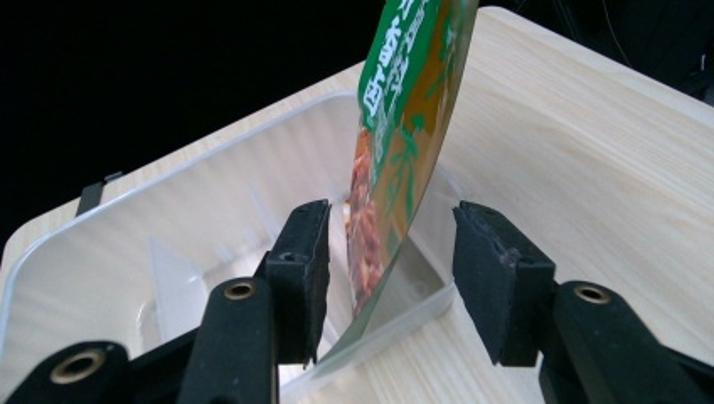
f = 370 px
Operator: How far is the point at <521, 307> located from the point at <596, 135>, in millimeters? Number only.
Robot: 292
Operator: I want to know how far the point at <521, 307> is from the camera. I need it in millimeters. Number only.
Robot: 73
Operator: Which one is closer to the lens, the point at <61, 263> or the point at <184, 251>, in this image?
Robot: point at <61, 263>
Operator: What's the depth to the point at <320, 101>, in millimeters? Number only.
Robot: 248
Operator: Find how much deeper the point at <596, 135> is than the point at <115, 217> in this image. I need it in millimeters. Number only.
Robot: 70
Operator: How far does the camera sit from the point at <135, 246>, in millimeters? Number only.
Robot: 250
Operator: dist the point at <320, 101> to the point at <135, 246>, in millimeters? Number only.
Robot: 161
